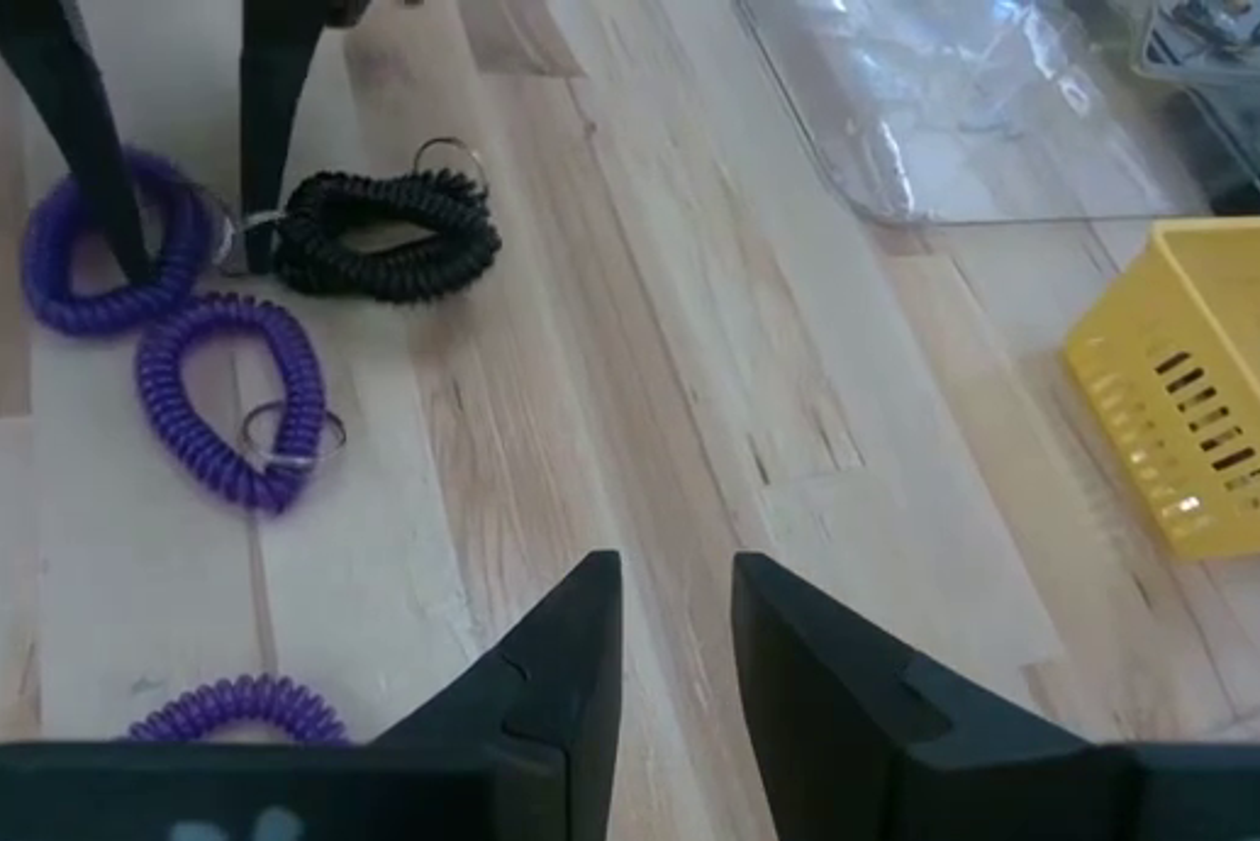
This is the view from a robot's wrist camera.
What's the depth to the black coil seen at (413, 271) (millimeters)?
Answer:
About 213 mm from the camera.
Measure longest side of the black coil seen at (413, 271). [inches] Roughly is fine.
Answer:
Estimated 2 in.
